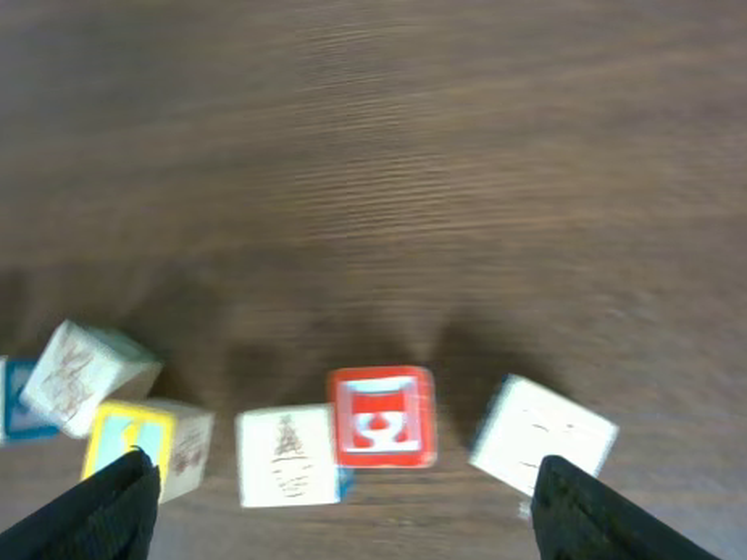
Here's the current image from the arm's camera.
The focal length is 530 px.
width of the red-faced block at [384, 420]? Tell me briefly.
=> 3.0 cm, roughly.
what is distance of the pale block at [538, 426] to the camera
Tell me briefly.
=> Close to 15.3 cm.
What's the camera depth reading for the red-faced block at [384, 420]? Tell me briefly.
=> Depth: 16.1 cm.
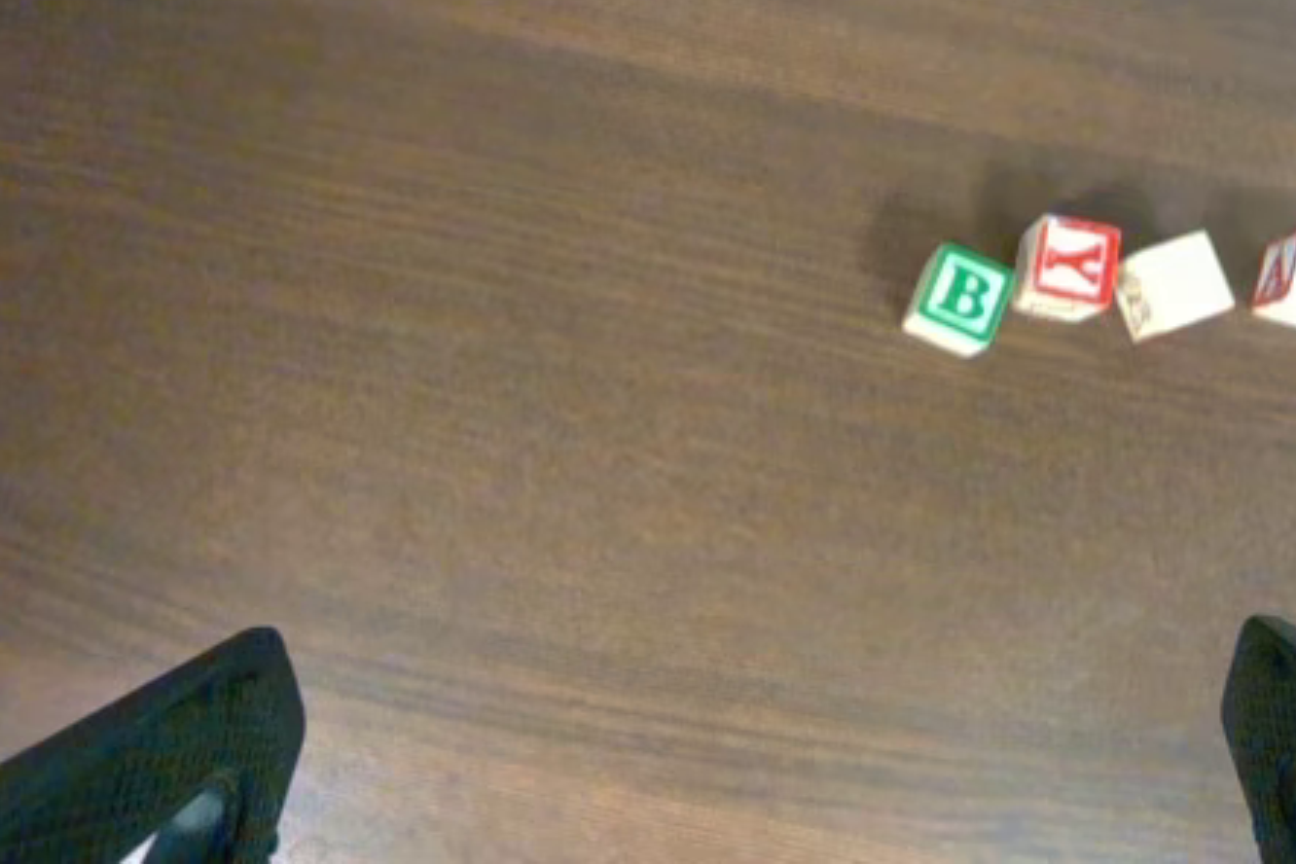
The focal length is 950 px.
width of the pale block at [1171, 284]? Tell me briefly.
=> 3.8 cm, roughly.
what is distance of the red-lettered cube at [1063, 267] to the camera
Tell me briefly.
=> Close to 35.1 cm.
What's the camera depth reading for the pale block at [1171, 284]? Tell me briefly.
=> Depth: 35.1 cm.
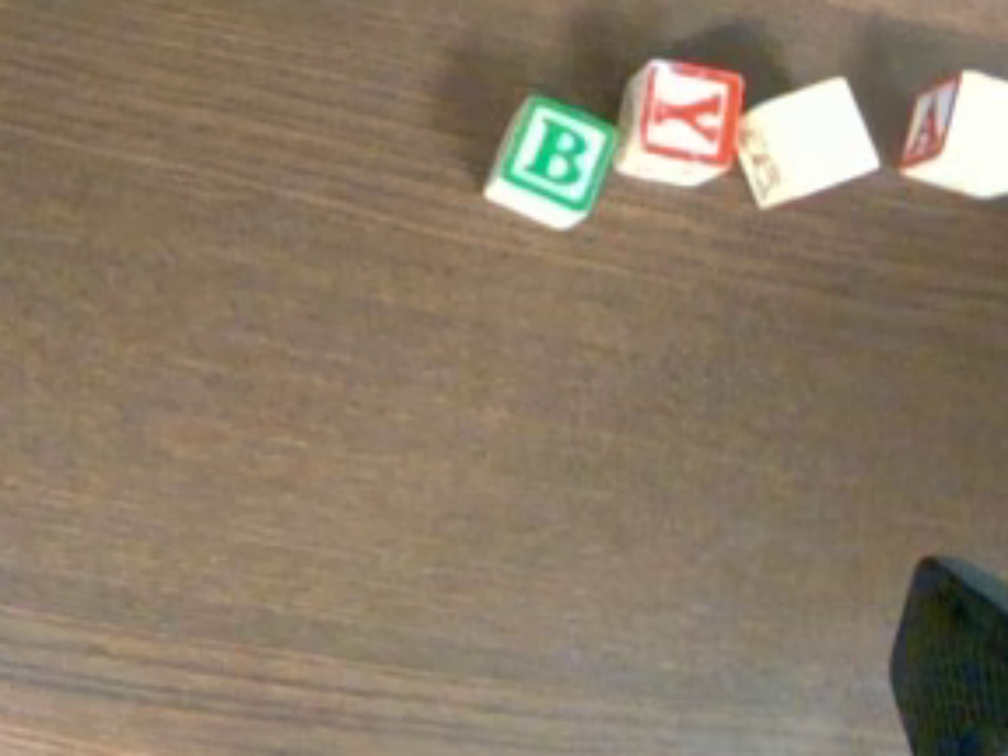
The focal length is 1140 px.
width of the red-lettered cube at [684, 99]? Tell me briefly.
=> 3.5 cm, roughly.
what is distance of the pale block at [803, 134] to the camera
Tell me briefly.
=> Close to 35.2 cm.
What's the camera depth reading for the red-lettered cube at [684, 99]? Tell me briefly.
=> Depth: 35.2 cm.
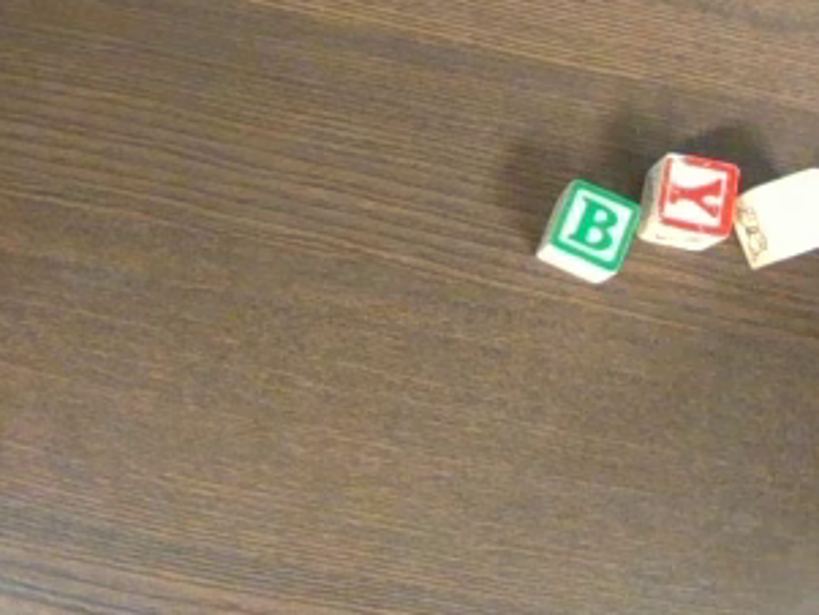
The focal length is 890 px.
what is distance of the pale block at [787, 221] to the camera
Tell me briefly.
=> Close to 35.1 cm.
What's the camera depth reading for the red-lettered cube at [687, 197]? Tell me briefly.
=> Depth: 35.2 cm.
